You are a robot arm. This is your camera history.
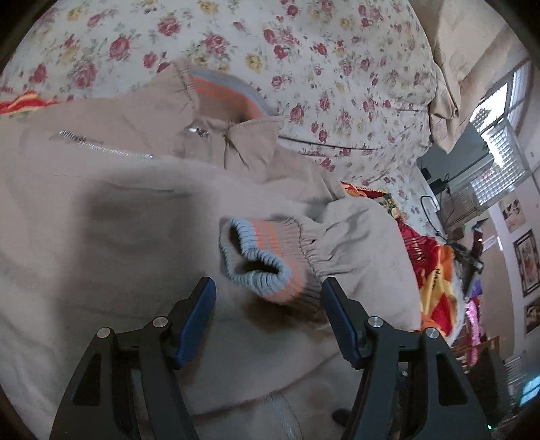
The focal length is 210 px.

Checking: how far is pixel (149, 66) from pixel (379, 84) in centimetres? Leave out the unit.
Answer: 45.5
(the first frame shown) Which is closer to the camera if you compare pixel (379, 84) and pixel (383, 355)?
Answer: pixel (383, 355)
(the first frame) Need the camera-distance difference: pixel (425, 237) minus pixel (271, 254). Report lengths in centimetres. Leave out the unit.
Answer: 28.1
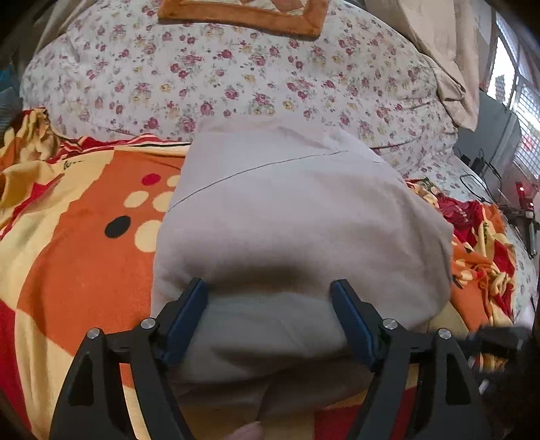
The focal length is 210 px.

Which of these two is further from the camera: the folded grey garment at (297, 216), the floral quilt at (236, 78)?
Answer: floral quilt
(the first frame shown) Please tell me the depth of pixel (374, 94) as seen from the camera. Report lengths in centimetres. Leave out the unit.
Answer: 35.8
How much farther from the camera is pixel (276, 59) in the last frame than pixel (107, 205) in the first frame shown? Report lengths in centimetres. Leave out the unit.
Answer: 25.7
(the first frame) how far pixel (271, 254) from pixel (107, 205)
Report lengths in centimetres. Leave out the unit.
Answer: 11.0
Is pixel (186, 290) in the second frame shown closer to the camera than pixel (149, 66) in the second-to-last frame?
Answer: yes
